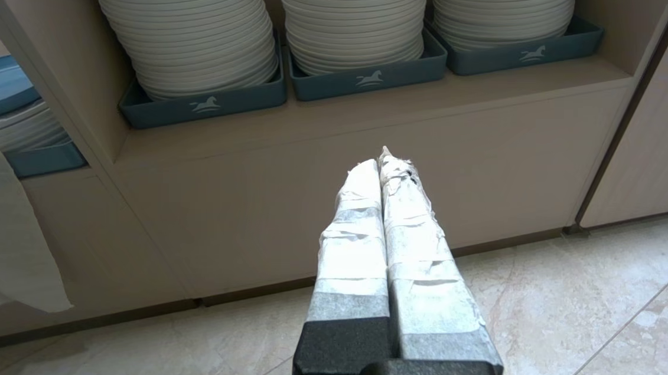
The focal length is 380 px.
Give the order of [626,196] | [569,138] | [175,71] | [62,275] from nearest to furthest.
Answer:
1. [175,71]
2. [569,138]
3. [62,275]
4. [626,196]

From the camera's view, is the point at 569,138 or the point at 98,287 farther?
the point at 98,287

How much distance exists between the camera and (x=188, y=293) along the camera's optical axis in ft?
2.559

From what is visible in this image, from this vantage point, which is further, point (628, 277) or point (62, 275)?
point (628, 277)

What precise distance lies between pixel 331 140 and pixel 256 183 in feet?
0.466

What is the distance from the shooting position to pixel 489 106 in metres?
0.579

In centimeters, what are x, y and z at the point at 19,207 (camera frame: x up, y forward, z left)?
(-2.9, 57.5, 46.6)

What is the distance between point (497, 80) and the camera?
2.002 feet

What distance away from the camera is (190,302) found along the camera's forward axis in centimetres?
81.6

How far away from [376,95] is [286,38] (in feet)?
0.618

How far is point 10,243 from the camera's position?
23.84 inches

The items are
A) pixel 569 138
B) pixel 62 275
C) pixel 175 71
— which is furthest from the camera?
pixel 62 275

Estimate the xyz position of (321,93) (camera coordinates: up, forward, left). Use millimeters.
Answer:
(153, 621, 20)

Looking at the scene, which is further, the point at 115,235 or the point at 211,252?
the point at 211,252

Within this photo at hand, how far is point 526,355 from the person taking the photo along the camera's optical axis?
2.213ft

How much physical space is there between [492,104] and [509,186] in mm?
195

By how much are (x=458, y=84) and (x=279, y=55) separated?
313mm

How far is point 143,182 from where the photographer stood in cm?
58.6

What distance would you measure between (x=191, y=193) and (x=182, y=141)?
8.4 centimetres

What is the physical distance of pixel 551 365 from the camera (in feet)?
2.152

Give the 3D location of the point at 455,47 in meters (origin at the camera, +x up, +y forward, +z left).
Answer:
(0.244, 0.654, -0.212)

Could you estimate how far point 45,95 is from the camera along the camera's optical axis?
0.484 m

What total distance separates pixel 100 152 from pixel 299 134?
0.922 feet
